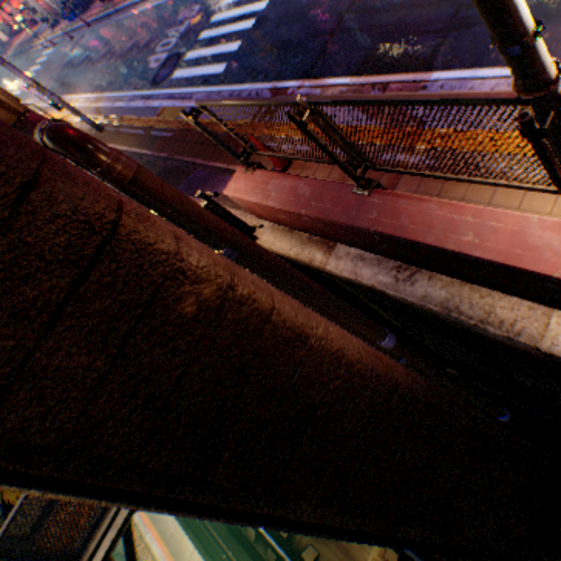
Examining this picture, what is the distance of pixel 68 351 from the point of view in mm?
2561

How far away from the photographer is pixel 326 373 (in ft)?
12.1

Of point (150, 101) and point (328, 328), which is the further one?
point (150, 101)

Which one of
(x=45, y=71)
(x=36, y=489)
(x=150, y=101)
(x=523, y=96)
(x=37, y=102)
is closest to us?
(x=523, y=96)

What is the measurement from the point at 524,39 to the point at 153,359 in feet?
8.53

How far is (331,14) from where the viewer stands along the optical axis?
10093 millimetres

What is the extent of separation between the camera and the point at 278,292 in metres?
3.49

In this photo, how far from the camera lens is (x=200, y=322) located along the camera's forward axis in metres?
2.95

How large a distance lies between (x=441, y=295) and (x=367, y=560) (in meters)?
9.70

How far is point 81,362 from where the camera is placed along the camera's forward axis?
2.61 metres

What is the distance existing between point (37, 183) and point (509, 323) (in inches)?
153

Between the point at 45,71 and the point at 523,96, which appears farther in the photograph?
the point at 45,71

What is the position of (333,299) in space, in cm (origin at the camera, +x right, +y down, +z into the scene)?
(60, 17, 552)

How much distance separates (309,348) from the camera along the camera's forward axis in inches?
139

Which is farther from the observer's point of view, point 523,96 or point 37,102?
point 37,102

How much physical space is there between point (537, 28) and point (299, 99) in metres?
2.54

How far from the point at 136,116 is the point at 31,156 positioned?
1375cm

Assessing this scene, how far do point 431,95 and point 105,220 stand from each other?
2.34 meters

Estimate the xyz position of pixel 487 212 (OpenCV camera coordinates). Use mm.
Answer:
(1796, -599, 4092)

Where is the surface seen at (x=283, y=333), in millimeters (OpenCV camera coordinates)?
(35, 322, 3343)

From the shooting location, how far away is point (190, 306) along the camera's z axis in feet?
9.46

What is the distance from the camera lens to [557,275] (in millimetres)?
3491

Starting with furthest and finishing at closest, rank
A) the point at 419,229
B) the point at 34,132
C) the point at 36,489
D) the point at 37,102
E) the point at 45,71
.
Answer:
the point at 45,71, the point at 37,102, the point at 419,229, the point at 34,132, the point at 36,489
